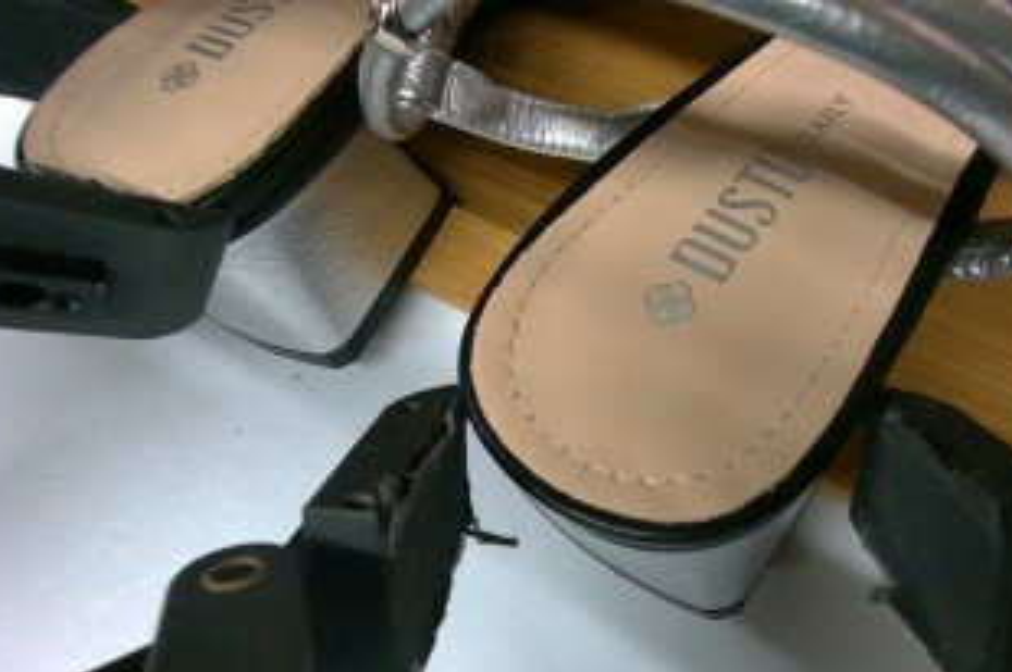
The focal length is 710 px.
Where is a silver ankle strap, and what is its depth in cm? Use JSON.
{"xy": [967, 57], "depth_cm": 7.6}
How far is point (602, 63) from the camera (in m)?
0.178
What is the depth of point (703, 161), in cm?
10.6
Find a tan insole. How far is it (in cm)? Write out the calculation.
Pixel: (683, 318)
Edge pixels: (588, 191), (852, 376)
Size in pixels = sqrt((852 - 588)**2 + (376 - 191)**2) = 322 px
Real size ~ 4.6 cm
Depth = focal length * real size / size in pixels = 710 * 4.6 / 322 = 10.1 cm
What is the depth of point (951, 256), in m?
0.102
